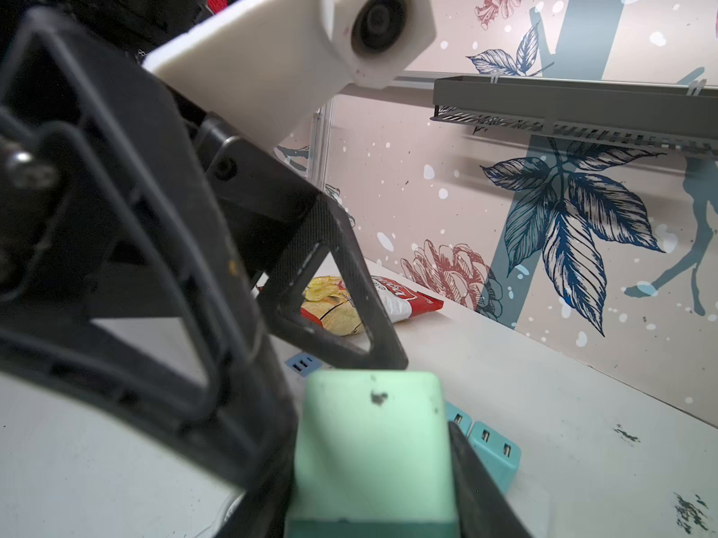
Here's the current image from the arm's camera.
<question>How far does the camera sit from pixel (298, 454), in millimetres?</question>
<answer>Looks like 78 millimetres.</answer>
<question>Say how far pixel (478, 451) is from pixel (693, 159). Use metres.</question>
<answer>The distance is about 0.543 metres.</answer>
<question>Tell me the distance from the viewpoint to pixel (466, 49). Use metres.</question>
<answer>Roughly 0.614 metres from the viewpoint.</answer>
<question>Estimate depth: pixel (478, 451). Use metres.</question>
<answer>The camera is 0.245 metres from pixel (478, 451).</answer>
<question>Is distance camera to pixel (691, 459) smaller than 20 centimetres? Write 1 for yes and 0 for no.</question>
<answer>0</answer>
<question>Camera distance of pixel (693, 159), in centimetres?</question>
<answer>Roughly 43.4 centimetres from the viewpoint.</answer>
